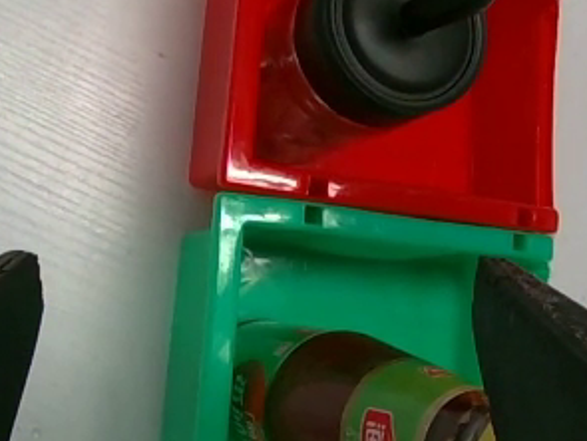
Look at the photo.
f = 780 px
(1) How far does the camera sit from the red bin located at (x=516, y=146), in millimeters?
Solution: The camera is 367 millimeters from the red bin located at (x=516, y=146).
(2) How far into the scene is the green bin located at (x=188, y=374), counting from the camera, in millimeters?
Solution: Looks like 283 millimeters.
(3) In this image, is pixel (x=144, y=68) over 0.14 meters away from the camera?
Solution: Yes
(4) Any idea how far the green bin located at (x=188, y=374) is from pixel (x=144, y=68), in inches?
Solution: Estimated: 5.2 inches.
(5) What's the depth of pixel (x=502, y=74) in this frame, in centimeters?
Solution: The camera is 37.9 centimeters from pixel (x=502, y=74).
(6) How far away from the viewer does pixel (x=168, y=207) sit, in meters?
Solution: I'd say 0.331 meters.
